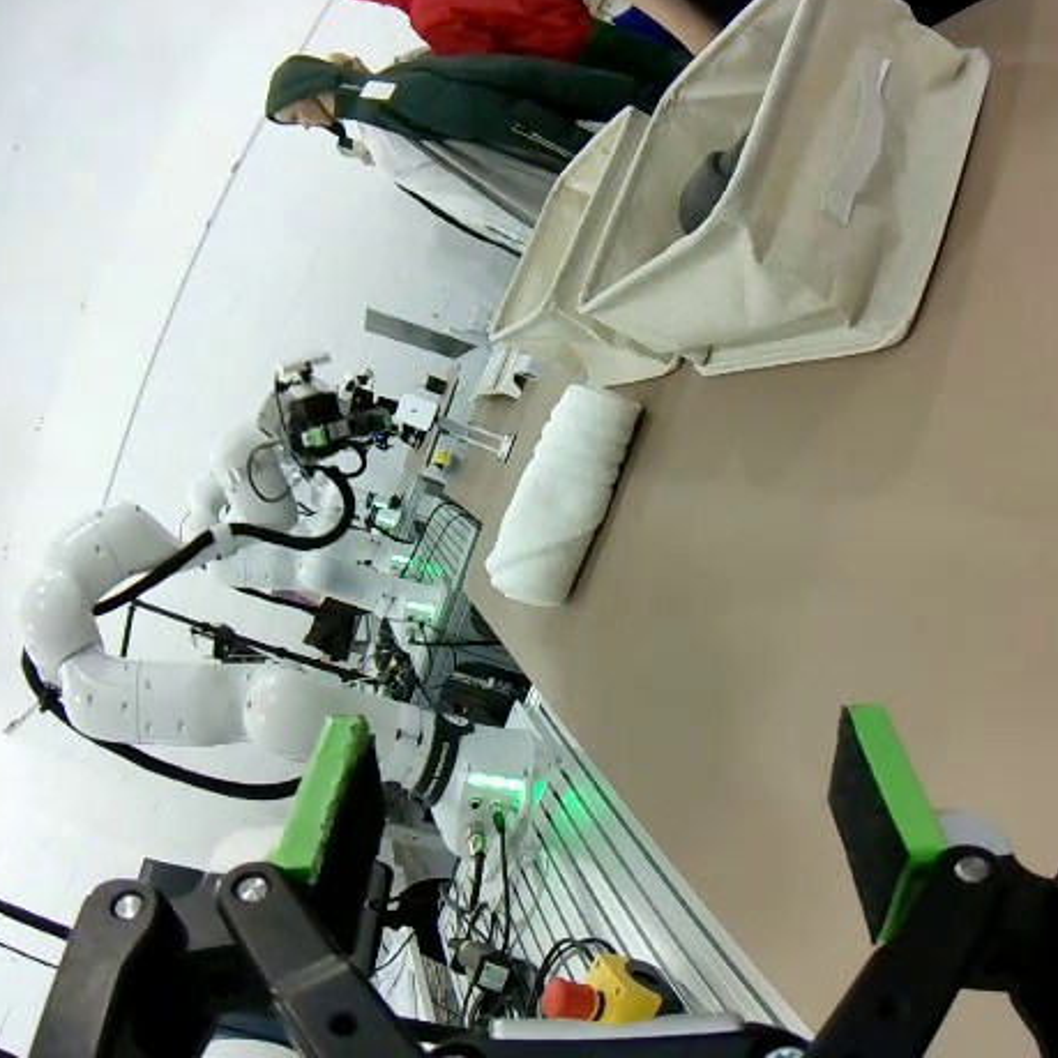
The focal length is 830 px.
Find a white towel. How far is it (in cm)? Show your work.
Pixel: (565, 487)
Edges: (516, 601), (609, 392)
Span in the image = sqrt((609 - 516)**2 + (601 - 392)**2) = 229 px
Real span ~ 21.0 cm
Depth = focal length * real span / span in the image = 830 * 21.0 / 229 = 76.1 cm
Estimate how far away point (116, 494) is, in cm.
397.8
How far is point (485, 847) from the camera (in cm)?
106.0
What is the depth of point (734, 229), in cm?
39.8
